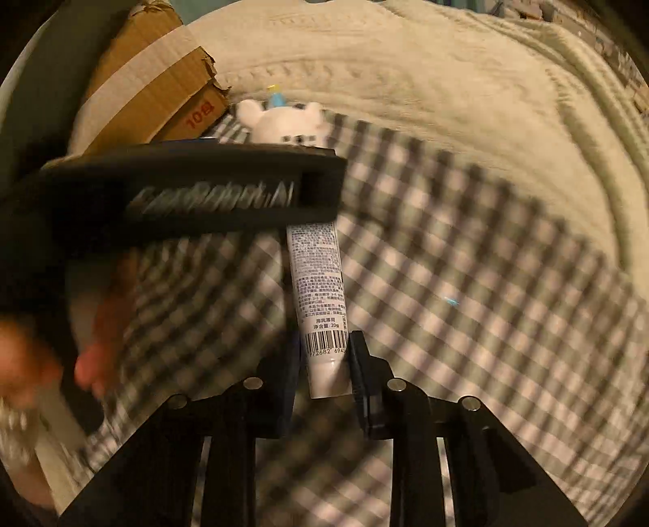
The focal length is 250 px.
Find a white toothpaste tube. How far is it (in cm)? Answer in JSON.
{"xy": [321, 300], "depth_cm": 11.4}
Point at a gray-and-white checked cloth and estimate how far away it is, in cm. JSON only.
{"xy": [467, 284], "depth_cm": 12.9}
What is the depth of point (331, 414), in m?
0.116
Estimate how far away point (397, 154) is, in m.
0.136
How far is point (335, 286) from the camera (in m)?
0.118
